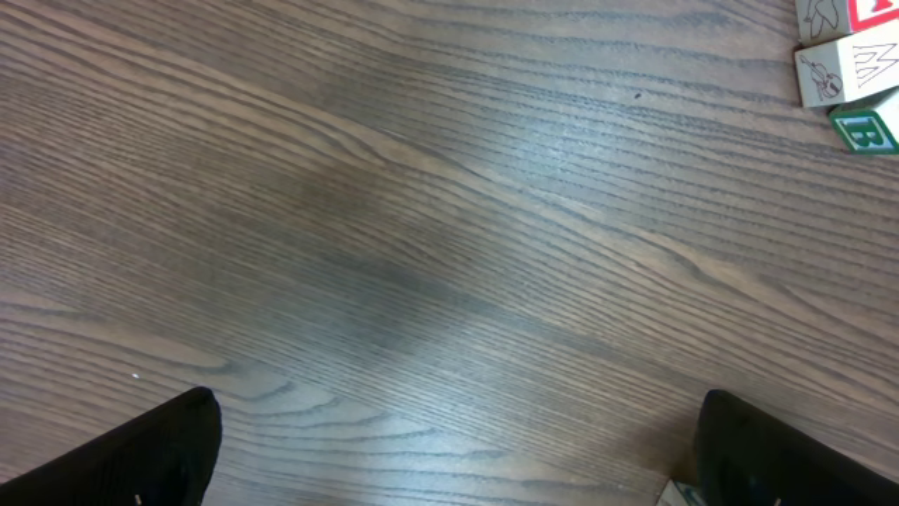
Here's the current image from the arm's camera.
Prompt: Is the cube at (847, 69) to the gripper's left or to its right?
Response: right

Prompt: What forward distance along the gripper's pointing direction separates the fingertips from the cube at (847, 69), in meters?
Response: about 0.165 m

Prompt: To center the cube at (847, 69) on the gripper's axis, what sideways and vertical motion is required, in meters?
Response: 0.191 m right, then 0.056 m up

